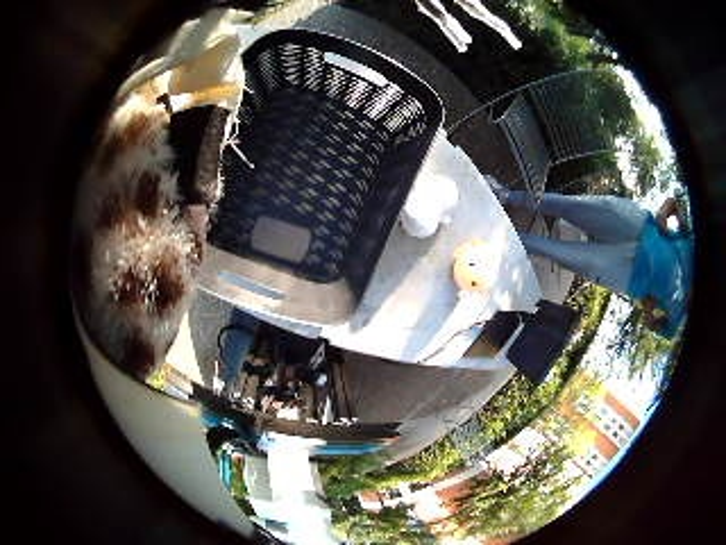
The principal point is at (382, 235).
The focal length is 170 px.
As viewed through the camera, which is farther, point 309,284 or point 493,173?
point 493,173

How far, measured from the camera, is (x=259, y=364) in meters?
0.30

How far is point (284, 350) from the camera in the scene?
0.48 metres

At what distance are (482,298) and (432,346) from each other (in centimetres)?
23.9

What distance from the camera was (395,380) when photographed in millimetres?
1285

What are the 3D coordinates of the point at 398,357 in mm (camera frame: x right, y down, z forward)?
(64, 340, 487)

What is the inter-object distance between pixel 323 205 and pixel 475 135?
3.989 feet

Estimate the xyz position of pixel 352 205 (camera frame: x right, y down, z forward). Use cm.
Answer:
(-4.8, -8.5, 31.5)

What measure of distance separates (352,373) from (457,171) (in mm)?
1409

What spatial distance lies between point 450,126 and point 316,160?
99.2cm

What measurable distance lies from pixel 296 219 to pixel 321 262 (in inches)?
3.70

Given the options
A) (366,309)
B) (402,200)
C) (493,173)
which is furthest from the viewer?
(493,173)

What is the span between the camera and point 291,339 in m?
0.51

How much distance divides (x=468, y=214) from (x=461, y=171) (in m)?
0.12

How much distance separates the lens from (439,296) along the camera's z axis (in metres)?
0.46

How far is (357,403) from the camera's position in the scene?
48.97 inches

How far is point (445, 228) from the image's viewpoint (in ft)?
1.33

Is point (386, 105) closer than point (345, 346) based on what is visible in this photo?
Yes

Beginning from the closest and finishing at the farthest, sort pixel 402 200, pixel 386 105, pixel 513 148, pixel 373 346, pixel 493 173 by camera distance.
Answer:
pixel 402 200, pixel 386 105, pixel 373 346, pixel 513 148, pixel 493 173

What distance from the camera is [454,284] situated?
46.4cm

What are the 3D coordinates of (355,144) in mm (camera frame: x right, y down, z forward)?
(-43, -199, 286)

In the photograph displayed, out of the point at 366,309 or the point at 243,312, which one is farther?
the point at 243,312

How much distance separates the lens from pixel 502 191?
926 mm
